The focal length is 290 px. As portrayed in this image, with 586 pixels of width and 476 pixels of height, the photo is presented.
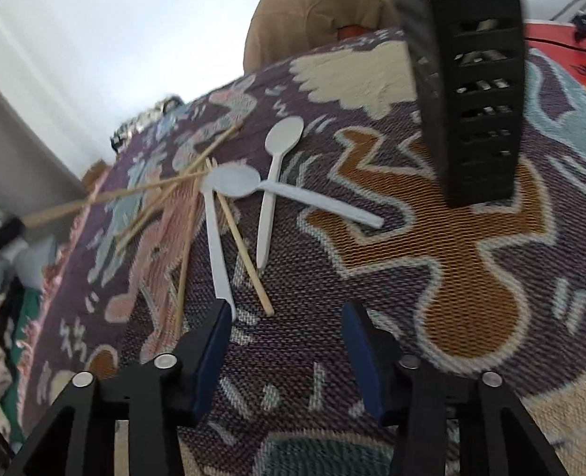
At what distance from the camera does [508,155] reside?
0.375ft

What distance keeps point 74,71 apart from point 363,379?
8.195 feet

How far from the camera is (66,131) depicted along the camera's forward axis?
190.0 centimetres

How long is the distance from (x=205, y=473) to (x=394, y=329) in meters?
0.13

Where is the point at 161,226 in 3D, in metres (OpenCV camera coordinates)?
(-0.128, -0.011, 0.261)

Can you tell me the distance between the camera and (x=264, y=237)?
190mm

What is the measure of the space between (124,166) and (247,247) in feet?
1.25

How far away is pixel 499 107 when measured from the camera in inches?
3.80

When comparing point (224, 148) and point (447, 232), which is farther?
point (224, 148)

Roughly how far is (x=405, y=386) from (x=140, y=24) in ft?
6.70

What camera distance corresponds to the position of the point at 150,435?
1.90 inches

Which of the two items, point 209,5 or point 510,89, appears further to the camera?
point 209,5

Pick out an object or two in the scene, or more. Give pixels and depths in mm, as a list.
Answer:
- black slotted utensil holder (473, 96): 95 mm
- white utensil handle (217, 257): 197 mm

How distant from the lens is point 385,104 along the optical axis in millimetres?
232

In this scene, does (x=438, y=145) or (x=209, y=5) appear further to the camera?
(x=209, y=5)

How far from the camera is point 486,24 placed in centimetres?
6.8

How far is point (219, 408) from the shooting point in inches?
5.25

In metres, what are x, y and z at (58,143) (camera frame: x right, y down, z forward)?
(-2.159, -0.861, 1.913)
